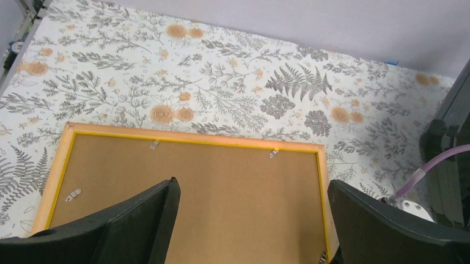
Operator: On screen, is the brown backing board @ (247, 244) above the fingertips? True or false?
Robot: False
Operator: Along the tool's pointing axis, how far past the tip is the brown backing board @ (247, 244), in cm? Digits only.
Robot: 6.6
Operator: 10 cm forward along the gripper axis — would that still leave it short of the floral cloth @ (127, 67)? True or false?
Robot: True
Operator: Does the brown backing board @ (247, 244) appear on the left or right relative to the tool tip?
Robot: left
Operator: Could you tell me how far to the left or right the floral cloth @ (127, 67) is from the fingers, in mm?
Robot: 240 left
